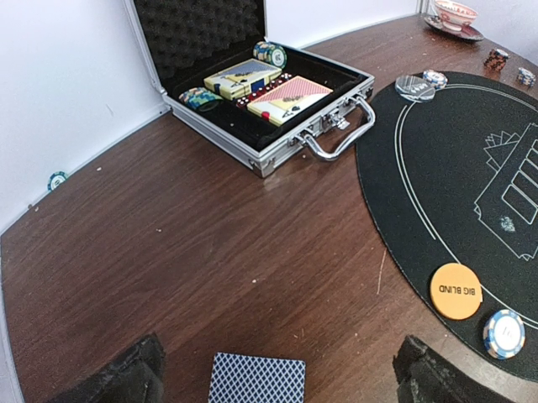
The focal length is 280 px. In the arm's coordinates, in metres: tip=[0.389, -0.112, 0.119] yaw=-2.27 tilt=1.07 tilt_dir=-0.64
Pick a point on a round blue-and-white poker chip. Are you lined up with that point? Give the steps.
Round blue-and-white poker chip: at (505, 329)
Where the gripper would land if it went straight down: (293, 372)
Error right in the picture ≈ 0.170 m
Error up in the picture ≈ 0.008 m
Picture right, in the arm's axes = (cos(yaw), sin(yaw)) = (cos(-2.27), sin(-2.27)) = (-0.644, -0.765)
Picture up, in the arm's axes = (-sin(yaw), cos(yaw)) = (0.765, -0.644)
Move = error right * picture right + error up * picture up = 0.170 * (-0.644, -0.765) + 0.008 * (0.765, -0.644) = (-0.103, -0.135) m
Target = tip + move = (0.389, -0.112) + (-0.103, -0.135) = (0.286, -0.247) m
Length of the move = sqrt((-0.103)^2 + (-0.135)^2) = 0.170 m
Lined up (within 0.02 m)? 0.170 >= 0.02, so no
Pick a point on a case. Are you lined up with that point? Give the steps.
Case: at (189, 39)
Where the gripper would land if it went straight down: (293, 372)
Error right in the picture ≈ -0.127 m
Error up in the picture ≈ 0.374 m
Picture right, in the arm's axes = (cos(yaw), sin(yaw)) = (cos(-2.27), sin(-2.27)) = (-0.644, -0.765)
Picture up, in the arm's axes = (-sin(yaw), cos(yaw)) = (0.765, -0.644)
Move = error right * picture right + error up * picture up = -0.127 * (-0.644, -0.765) + 0.374 * (0.765, -0.644) = (0.368, -0.144) m
Target = tip + move = (0.389, -0.112) + (0.368, -0.144) = (0.757, -0.256) m
Length of the move = sqrt(0.368^2 + (-0.144)^2) = 0.395 m
Lined up (within 0.02 m)? 0.395 >= 0.02, so no
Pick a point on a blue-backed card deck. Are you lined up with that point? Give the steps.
Blue-backed card deck: at (245, 77)
Where the gripper would land if it went straight down: (293, 372)
Error right in the picture ≈ -0.053 m
Error up in the picture ≈ 0.343 m
Picture right, in the arm's axes = (cos(yaw), sin(yaw)) = (cos(-2.27), sin(-2.27)) = (-0.644, -0.765)
Picture up, in the arm's axes = (-sin(yaw), cos(yaw)) = (0.765, -0.644)
Move = error right * picture right + error up * picture up = -0.053 * (-0.644, -0.765) + 0.343 * (0.765, -0.644) = (0.297, -0.180) m
Target = tip + move = (0.389, -0.112) + (0.297, -0.180) = (0.686, -0.292) m
Length of the move = sqrt(0.297^2 + (-0.180)^2) = 0.347 m
Lined up (within 0.02 m)? 0.347 >= 0.02, so no
